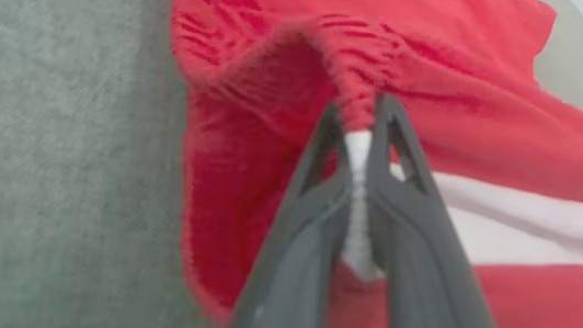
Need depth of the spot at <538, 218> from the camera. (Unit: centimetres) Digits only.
15.7
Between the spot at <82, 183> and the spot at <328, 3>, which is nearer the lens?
spot at <82, 183>
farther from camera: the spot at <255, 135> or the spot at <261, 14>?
spot at <261, 14>
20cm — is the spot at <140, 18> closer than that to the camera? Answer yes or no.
yes
